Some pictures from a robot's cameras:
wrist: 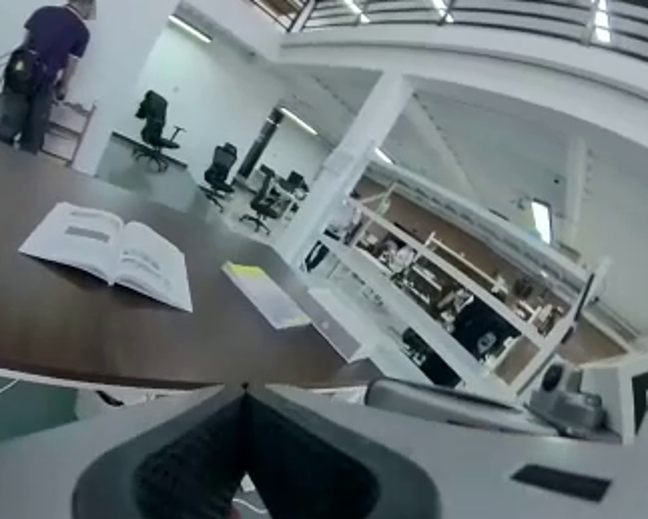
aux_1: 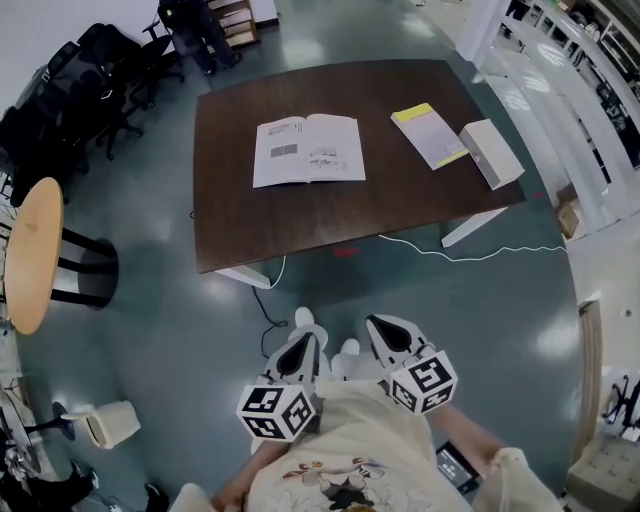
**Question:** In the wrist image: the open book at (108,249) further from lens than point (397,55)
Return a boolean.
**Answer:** False

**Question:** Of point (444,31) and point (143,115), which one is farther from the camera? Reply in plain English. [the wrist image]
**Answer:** Seen from the camera, of point (143,115) and point (444,31) the further one is point (143,115).

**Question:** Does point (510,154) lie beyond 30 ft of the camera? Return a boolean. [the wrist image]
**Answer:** False

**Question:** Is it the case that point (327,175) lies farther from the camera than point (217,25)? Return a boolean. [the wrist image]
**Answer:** False

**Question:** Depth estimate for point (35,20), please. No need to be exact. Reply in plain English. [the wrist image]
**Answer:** The range from the camera to point (35,20) is 3 ft.

